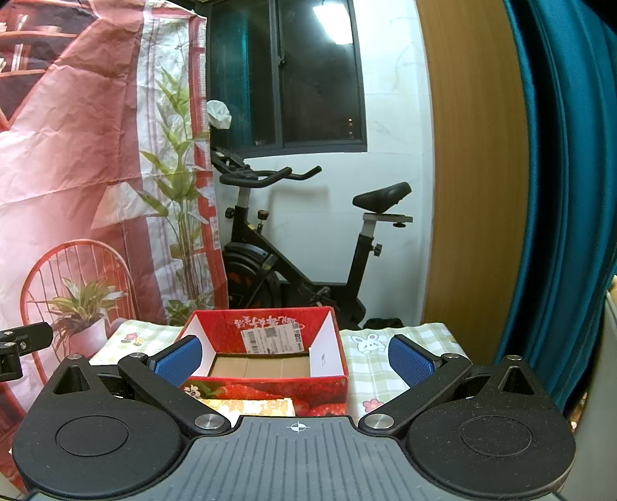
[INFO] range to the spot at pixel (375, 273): 1.48 metres.
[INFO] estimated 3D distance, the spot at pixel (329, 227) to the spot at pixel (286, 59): 1.07 metres.
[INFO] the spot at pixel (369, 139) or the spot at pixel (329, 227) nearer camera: The spot at pixel (369, 139).
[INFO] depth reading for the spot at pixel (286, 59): 1.38 metres.
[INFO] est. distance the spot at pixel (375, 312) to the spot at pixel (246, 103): 1.51 metres.
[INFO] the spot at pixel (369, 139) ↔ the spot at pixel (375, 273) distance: 0.69 metres.
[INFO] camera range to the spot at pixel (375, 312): 1.54 metres.
